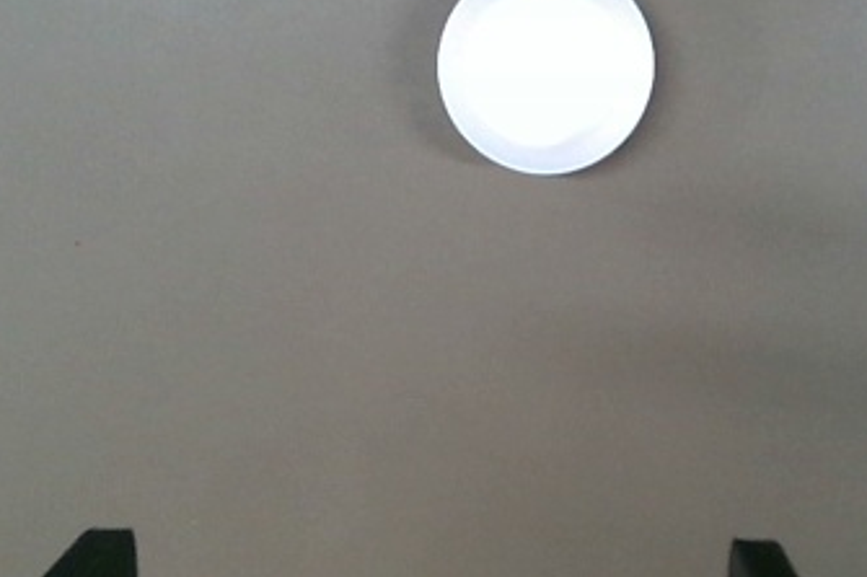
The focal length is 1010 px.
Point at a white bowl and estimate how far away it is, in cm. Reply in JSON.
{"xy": [544, 65], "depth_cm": 58.3}
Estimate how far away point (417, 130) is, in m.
0.608
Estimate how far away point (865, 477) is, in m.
0.638
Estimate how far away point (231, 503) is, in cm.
64.7
